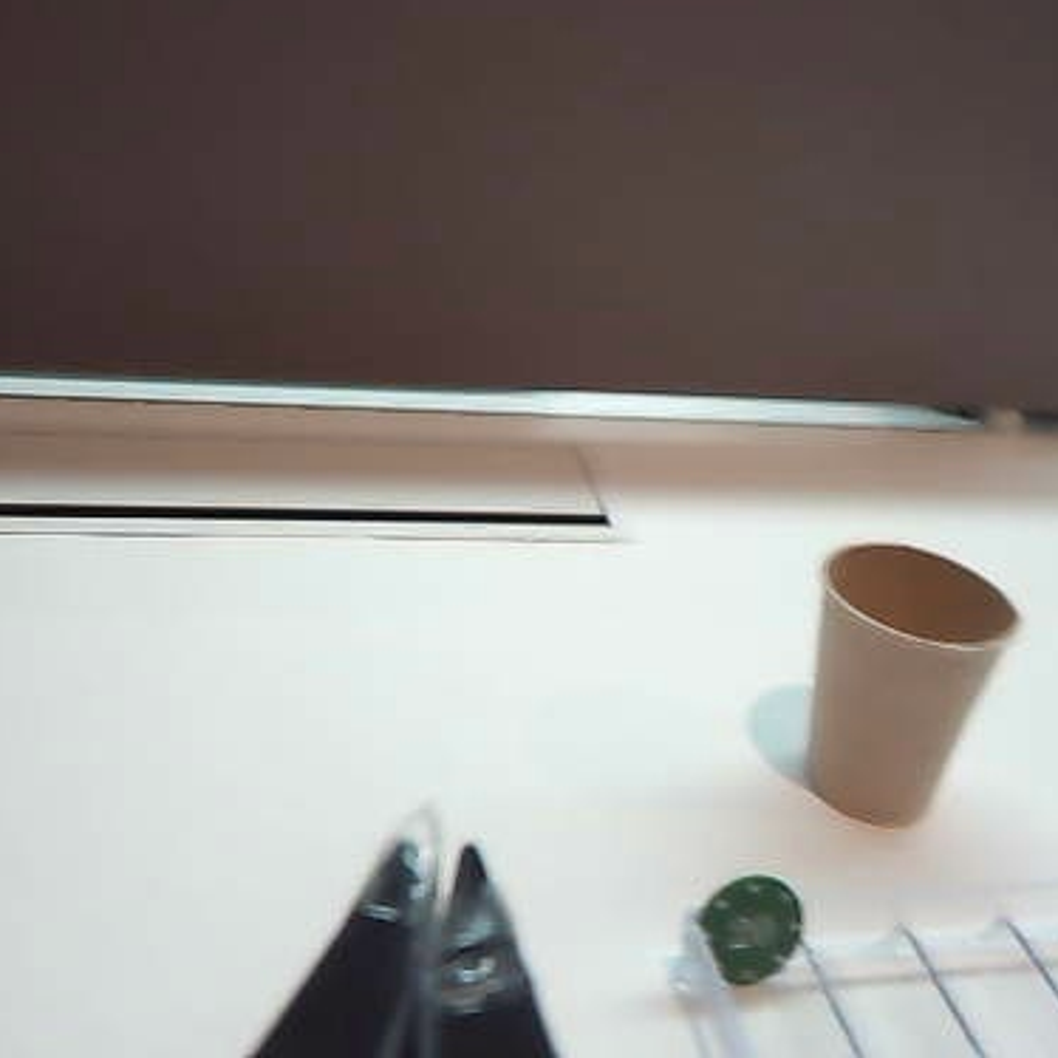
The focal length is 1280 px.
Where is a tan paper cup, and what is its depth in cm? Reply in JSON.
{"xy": [937, 612], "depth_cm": 53.0}
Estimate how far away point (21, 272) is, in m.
0.719
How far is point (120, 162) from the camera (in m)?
0.702
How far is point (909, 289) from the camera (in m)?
0.831
